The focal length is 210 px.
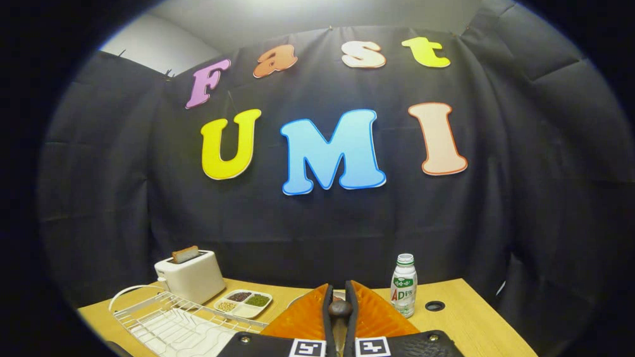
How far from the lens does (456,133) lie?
0.575 meters

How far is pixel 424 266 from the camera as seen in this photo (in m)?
0.542

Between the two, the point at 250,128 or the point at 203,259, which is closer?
the point at 203,259

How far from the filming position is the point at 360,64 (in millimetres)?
703

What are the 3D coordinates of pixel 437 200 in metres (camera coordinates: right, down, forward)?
(0.370, 0.071, 0.563)

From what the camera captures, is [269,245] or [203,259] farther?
[269,245]

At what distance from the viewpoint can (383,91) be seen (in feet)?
2.159

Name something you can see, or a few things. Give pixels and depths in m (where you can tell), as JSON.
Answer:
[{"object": "small drink bottle", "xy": [403, 285], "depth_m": 0.352}, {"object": "white wire dish rack", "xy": [172, 330]}, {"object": "white toaster", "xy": [189, 274], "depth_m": 0.450}, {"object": "wooden table", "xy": [485, 338]}]

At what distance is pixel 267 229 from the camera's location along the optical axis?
2.238ft

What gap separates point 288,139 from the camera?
70.6cm

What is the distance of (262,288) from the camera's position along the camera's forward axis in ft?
2.006

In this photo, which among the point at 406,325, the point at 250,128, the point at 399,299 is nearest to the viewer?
the point at 406,325

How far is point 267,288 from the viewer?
2.003 ft

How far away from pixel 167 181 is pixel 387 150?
971 millimetres

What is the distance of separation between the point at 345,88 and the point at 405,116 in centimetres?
24.9

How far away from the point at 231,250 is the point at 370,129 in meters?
0.712

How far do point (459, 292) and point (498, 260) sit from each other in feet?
0.838

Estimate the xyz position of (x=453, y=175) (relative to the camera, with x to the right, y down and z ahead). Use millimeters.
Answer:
(426, -21, 558)
